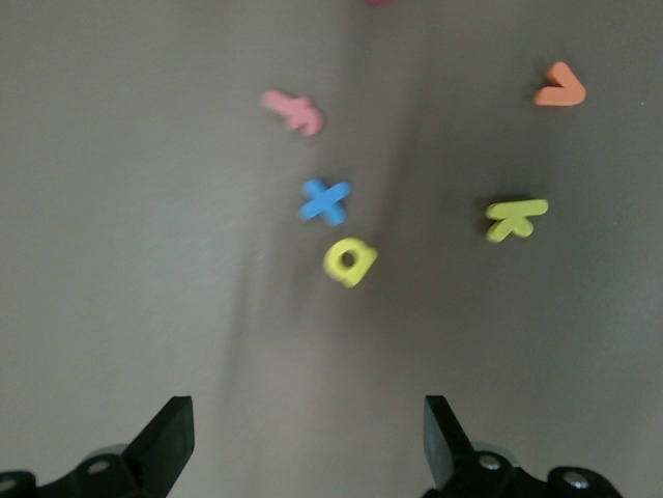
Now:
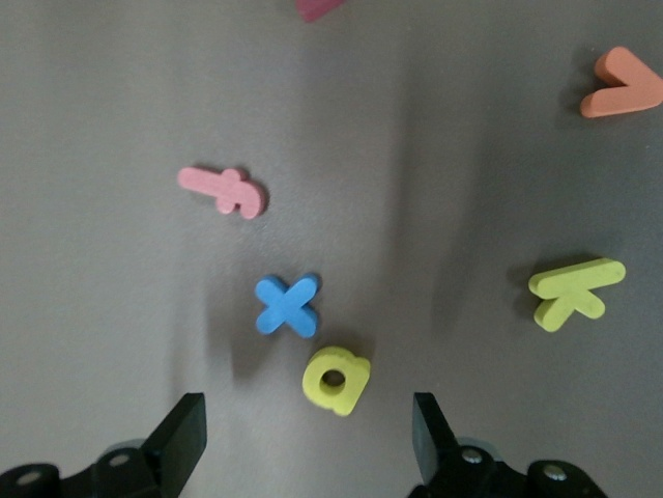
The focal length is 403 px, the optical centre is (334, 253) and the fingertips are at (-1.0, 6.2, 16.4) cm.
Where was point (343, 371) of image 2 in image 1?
[356, 255]
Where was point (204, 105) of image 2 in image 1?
[291, 51]
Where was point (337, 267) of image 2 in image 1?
[364, 178]
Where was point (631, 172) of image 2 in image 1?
[559, 145]
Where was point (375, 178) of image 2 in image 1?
[394, 122]
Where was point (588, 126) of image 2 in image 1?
[537, 110]
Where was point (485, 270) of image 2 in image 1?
[460, 197]
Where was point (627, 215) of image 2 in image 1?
[554, 172]
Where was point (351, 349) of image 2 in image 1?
[364, 239]
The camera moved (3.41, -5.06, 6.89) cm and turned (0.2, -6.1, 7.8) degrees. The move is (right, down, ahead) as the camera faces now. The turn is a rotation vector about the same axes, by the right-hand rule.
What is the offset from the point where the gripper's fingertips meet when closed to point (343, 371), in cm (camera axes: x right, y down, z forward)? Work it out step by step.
Match in image 1: (356, 255)
Lens distortion: small
Corrected for the turn = (356, 255) rotated by (-0.2, 6.1, -7.8) degrees = (399, 250)
Disparity in y = 250 - 371 = -121 px
Pixels from centre = 250 - 253 = -3 px
Depth = (focal length * move down - pixels from centre * move ahead) / disparity = (403 * (-5.06) - (-3) * 6.89) / (-121) = (-2039.18 - (-20.67)) / (-121) = -2018.51 / (-121) = 16.7 cm
Right of the camera = (x - centre x) * depth / focal length = (343 - 334) * 16.7 / 403 = 0.4 cm
Down from the camera = (y - centre y) * depth / focal length = (371 - 253) * 16.7 / 403 = 4.9 cm
Offset = (right, down, depth) - fingertips = (0.4, 4.9, 16.7) - (-1.0, 6.2, 16.4) = (1.4, -1.3, 0.3) cm
Between the fingers? maybe
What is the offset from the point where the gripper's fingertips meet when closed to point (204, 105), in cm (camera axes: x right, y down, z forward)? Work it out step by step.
Match in image 1: (291, 51)
Lens distortion: small
Corrected for the turn = (291, 51) rotated by (-0.2, 6.1, -7.8) degrees = (307, 59)
Disparity in x = 307 - 204 = 103 px
Pixels from centre = 307 - 334 = -27 px
Depth = (focal length * move right - pixels from centre * move ahead) / disparity = (403 * 3.41 - (-27) * 6.89) / 103 = (1374.23 - (-186.03)) / 103 = 1560.26 / 103 = 15.1 cm
Right of the camera = (x - centre x) * depth / focal length = (204 - 334) * 15.1 / 403 = -4.9 cm
Down from the camera = (y - centre y) * depth / focal length = (105 - 253) * 15.1 / 403 = -5.5 cm
Offset = (right, down, depth) - fingertips = (-4.9, -5.5, 15.1) - (-1.0, 6.2, 16.4) = (-3.9, -11.7, -1.3) cm
Between the fingers? no
